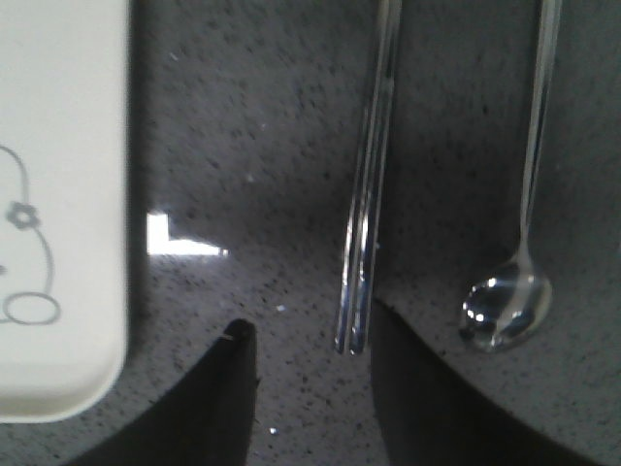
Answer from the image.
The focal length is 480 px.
What distance is the spot at pixel 90,411 from the camera at?
1. 20.0 cm
2. 9.9 cm
3. 4.9 cm
1
How far from the spot at pixel 90,411 is the spot at pixel 559,81?
1. 23.1 cm
2. 10.8 cm
1
So how far away from us is the spot at pixel 86,331 in this picture?
1. 35.3 cm
2. 19.1 cm
3. 65.1 cm
4. 120.0 cm
2
Can you tell how far the spot at pixel 547,299 is from the camera?
1. 19.9 cm
2. 13.8 cm
1
Quick one: depth of the spot at pixel 559,81?
1. 88.1 cm
2. 31.6 cm
3. 52.8 cm
4. 18.9 cm
4
What's the range from the camera to the spot at pixel 311,423?
1. 44.2 cm
2. 30.2 cm
3. 20.7 cm
4. 64.7 cm
3
Can you tell how far the spot at pixel 124,241 is from the camera?
1. 12.1 cm
2. 18.5 cm
3. 28.2 cm
2
